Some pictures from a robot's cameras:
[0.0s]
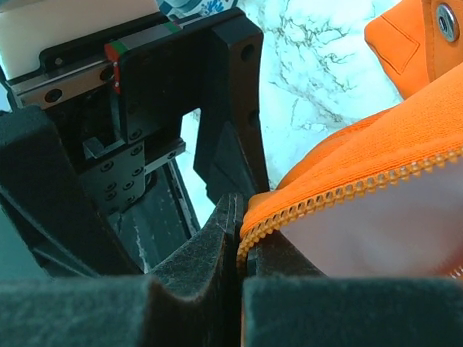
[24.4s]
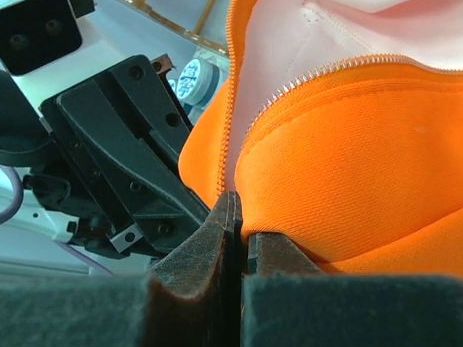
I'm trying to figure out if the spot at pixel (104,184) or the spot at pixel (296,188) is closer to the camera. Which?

spot at pixel (296,188)

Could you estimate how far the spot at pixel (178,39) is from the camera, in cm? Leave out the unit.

74.6

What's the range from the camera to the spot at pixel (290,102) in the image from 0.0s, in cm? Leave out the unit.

35.6

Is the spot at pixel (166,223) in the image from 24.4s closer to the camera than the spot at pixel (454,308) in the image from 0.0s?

No.

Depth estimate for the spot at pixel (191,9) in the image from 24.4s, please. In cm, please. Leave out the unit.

73.2

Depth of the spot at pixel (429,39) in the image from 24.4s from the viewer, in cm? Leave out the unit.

21.5

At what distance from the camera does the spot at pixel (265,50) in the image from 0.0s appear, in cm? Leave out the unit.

40.0

